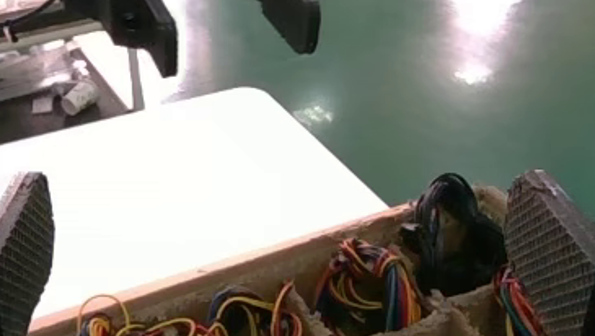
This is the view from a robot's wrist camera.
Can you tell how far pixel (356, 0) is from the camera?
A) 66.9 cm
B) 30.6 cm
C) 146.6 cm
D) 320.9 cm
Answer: D) 320.9 cm
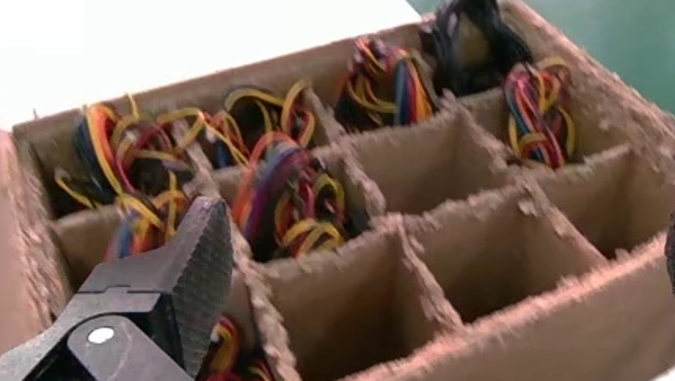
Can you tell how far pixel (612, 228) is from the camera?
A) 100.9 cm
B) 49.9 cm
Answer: B) 49.9 cm
